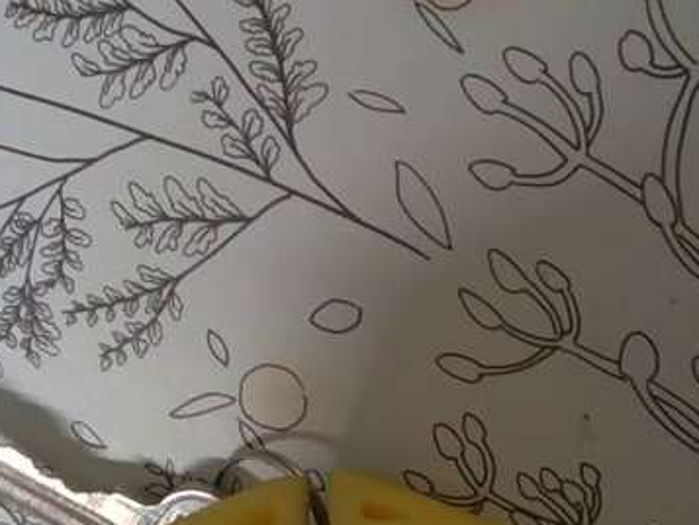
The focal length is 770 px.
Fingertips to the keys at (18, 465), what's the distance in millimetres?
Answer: 45
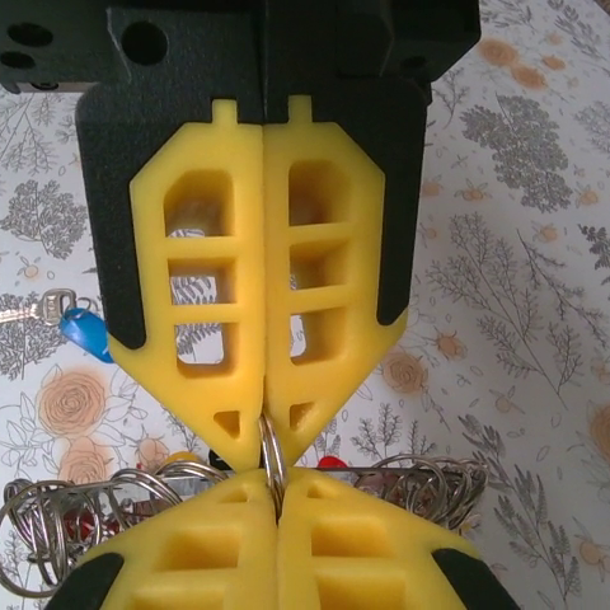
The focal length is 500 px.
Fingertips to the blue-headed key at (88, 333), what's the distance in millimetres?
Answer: 244
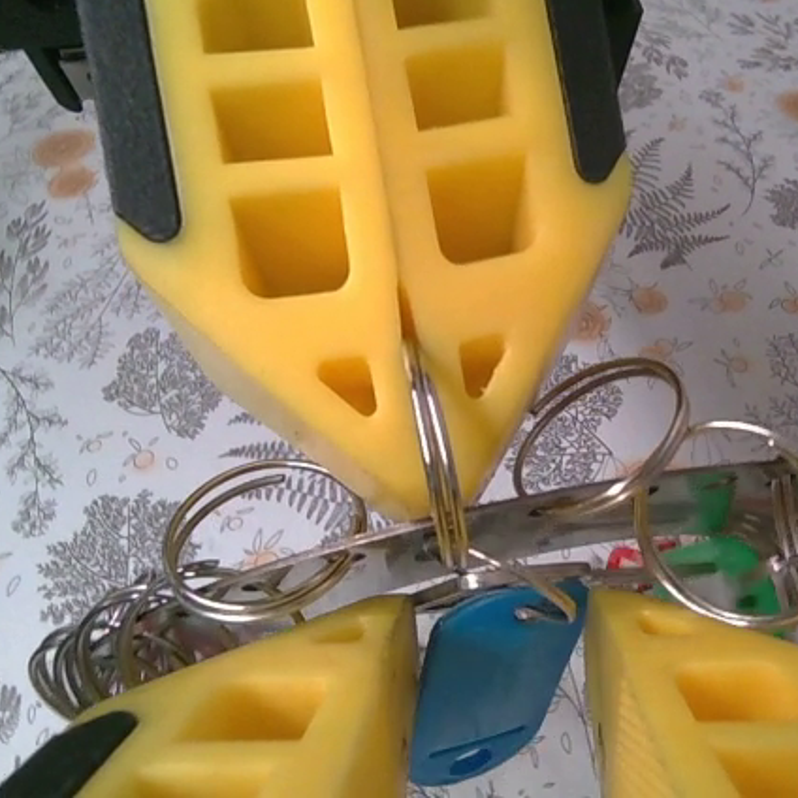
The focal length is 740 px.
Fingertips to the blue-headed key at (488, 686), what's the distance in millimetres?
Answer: 11
